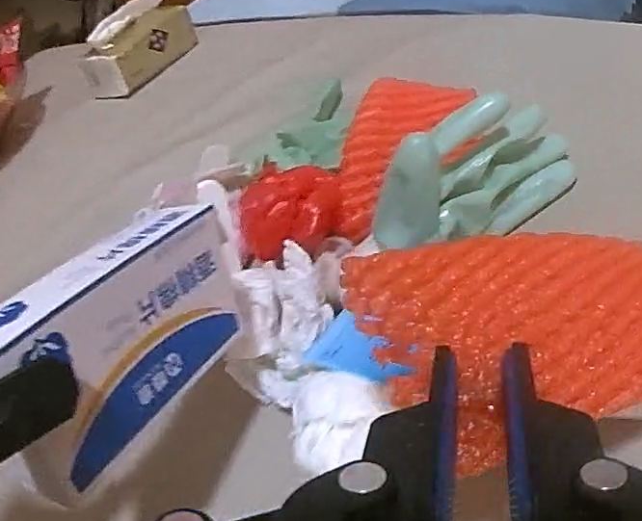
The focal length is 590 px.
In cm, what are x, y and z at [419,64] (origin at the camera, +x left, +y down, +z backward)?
(-7.3, -15.2, -43.8)

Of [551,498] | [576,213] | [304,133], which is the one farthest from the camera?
[304,133]

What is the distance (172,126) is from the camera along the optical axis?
1.684 feet

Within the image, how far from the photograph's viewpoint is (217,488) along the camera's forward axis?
243mm

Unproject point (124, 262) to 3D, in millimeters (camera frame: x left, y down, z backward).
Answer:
(61, 1, -176)

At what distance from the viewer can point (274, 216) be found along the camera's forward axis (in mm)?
272

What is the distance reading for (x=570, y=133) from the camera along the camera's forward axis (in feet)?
1.054

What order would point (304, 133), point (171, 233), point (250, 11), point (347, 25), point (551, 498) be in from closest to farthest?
point (551, 498)
point (171, 233)
point (304, 133)
point (347, 25)
point (250, 11)

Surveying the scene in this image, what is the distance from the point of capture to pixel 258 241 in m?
0.276

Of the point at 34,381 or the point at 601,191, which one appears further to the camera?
the point at 601,191

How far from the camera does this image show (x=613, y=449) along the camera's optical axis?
7.47 inches

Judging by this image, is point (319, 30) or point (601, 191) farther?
point (319, 30)

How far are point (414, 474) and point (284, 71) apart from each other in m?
0.475

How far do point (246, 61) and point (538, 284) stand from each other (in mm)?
488

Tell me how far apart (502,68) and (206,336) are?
30.3 cm

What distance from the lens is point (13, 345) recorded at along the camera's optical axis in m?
0.142

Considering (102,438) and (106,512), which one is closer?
(102,438)

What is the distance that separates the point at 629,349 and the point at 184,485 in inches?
7.84

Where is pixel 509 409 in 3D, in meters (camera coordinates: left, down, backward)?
(-0.032, 0.027, -0.097)

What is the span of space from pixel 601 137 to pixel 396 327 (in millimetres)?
243

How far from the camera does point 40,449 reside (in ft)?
0.486

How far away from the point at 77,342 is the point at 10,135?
2.210 feet

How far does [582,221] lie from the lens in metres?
0.271
